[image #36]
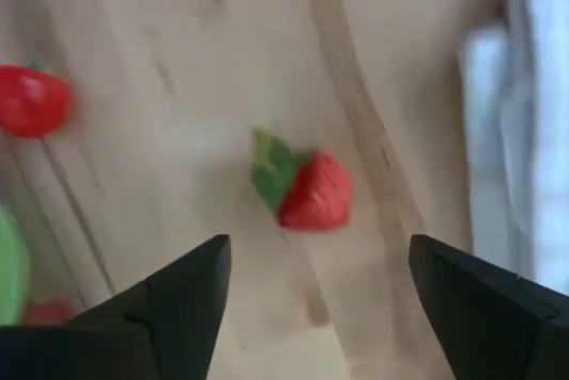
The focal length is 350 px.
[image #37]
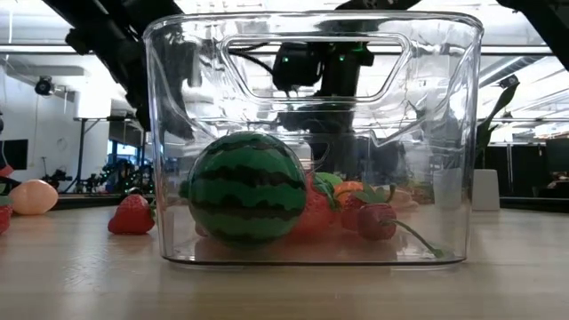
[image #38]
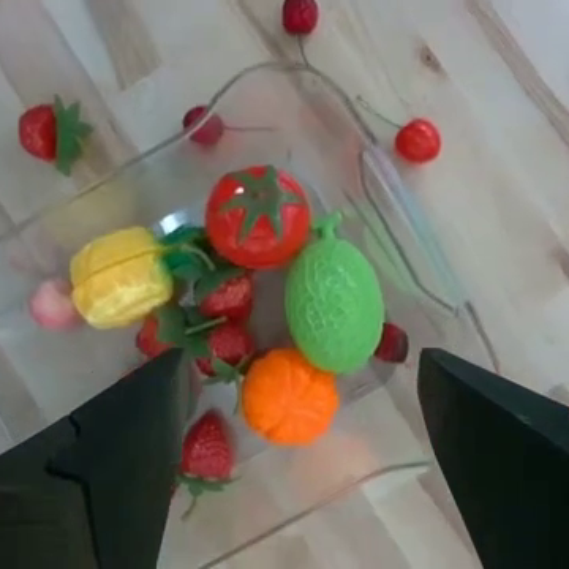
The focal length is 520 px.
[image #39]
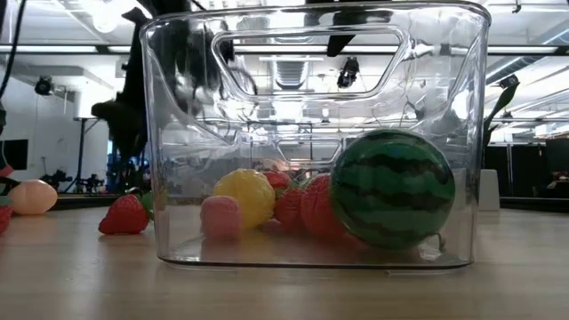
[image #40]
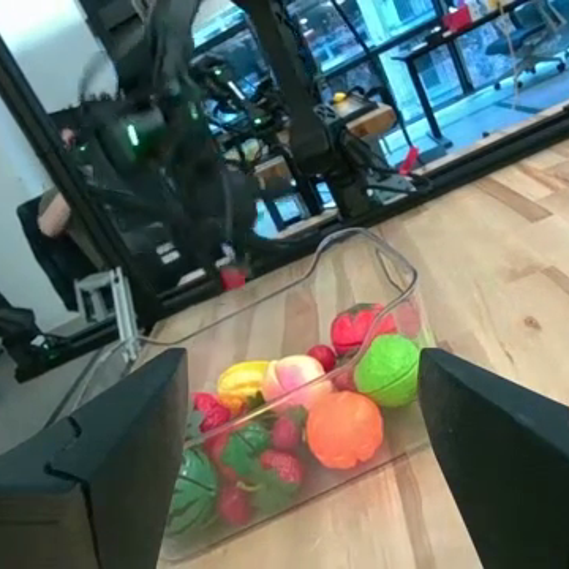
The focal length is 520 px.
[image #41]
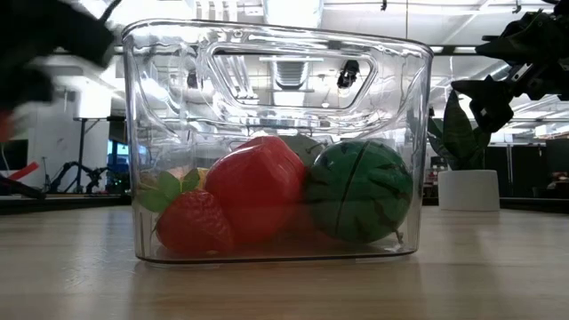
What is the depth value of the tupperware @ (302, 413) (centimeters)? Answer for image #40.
30.6
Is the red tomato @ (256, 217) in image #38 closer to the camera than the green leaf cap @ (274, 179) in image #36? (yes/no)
No
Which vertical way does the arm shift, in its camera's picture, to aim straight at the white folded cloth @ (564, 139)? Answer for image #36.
up
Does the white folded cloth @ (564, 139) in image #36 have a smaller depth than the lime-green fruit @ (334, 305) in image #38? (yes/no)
Yes
